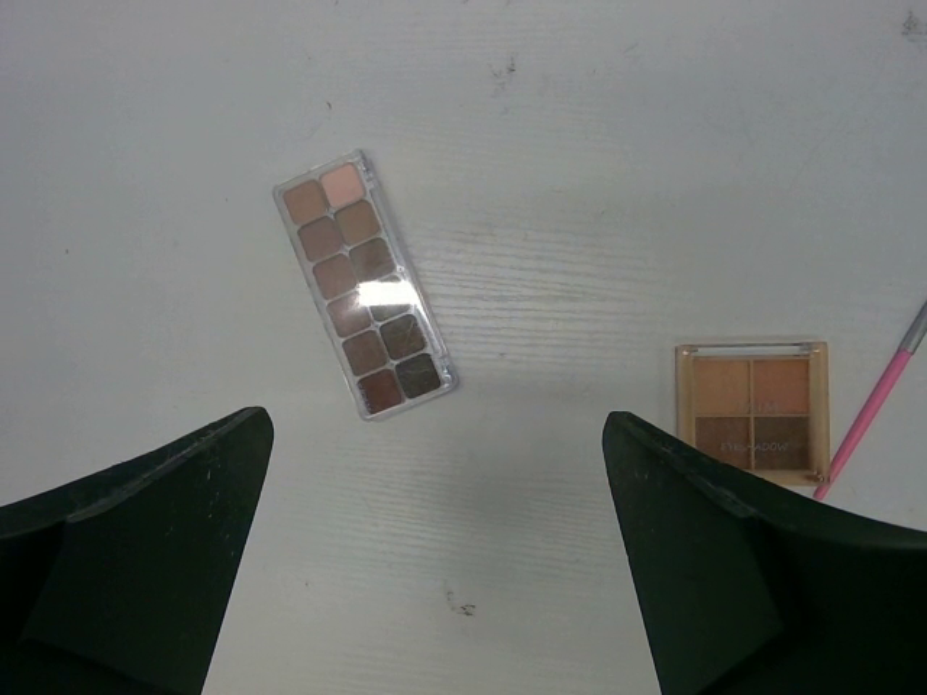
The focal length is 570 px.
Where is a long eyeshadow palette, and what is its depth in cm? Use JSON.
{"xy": [365, 284], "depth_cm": 28.6}
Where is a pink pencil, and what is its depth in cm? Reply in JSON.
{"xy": [869, 407], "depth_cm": 26.4}
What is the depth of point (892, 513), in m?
0.263
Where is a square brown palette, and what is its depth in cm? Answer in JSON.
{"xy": [752, 413], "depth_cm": 26.5}
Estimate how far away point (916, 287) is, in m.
0.263
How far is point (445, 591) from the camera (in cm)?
28.4
